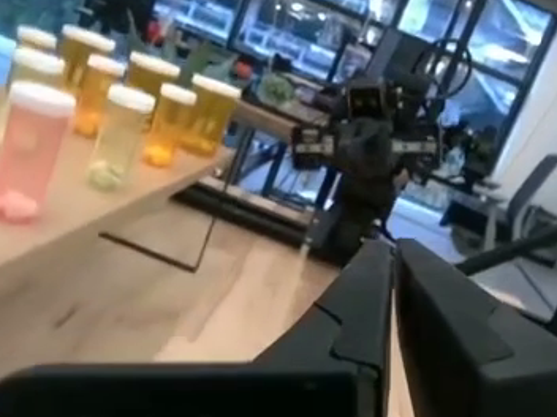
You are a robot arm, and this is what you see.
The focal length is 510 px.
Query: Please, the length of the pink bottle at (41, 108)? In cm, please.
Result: 6 centimetres.
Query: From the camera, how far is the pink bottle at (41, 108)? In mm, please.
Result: 224 millimetres.
